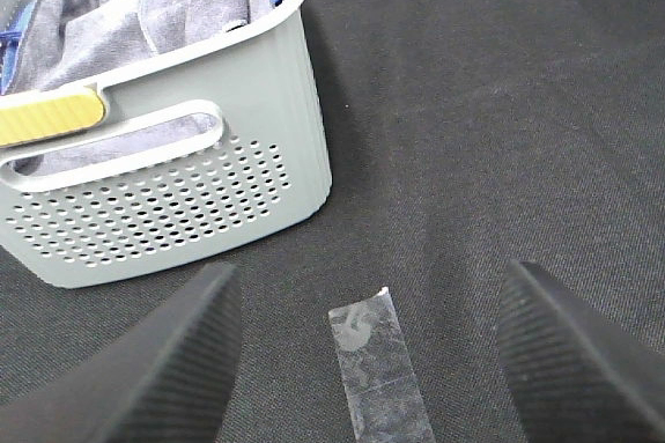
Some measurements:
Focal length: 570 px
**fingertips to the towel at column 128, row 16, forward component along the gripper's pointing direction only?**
15.2 inches ahead.

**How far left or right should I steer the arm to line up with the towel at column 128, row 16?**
Looks like 7.6 inches left.

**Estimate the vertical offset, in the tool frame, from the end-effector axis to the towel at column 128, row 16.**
Nudge it 0.3 inches up.

